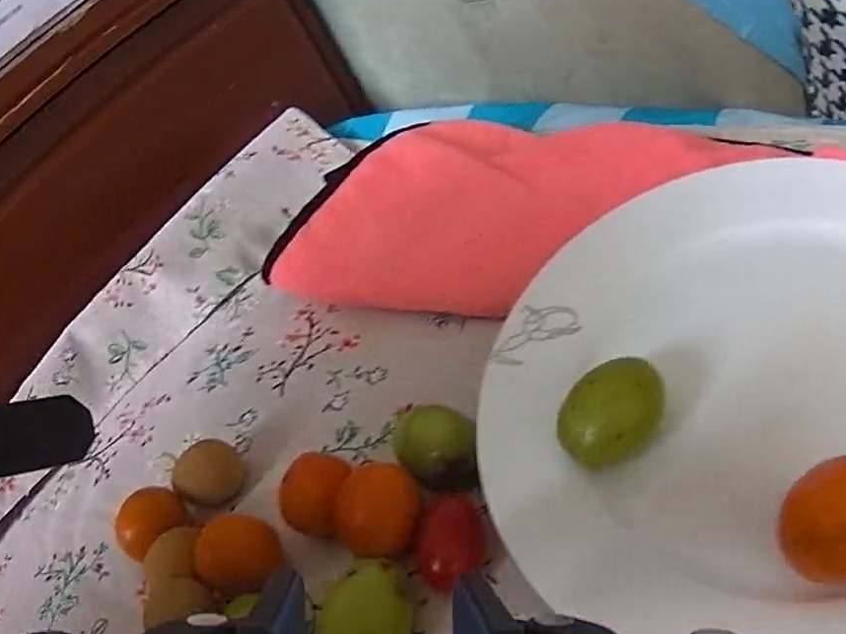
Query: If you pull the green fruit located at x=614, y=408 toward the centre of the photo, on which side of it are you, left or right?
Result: Left.
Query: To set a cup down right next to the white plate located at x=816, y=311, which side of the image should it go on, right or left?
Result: Right.
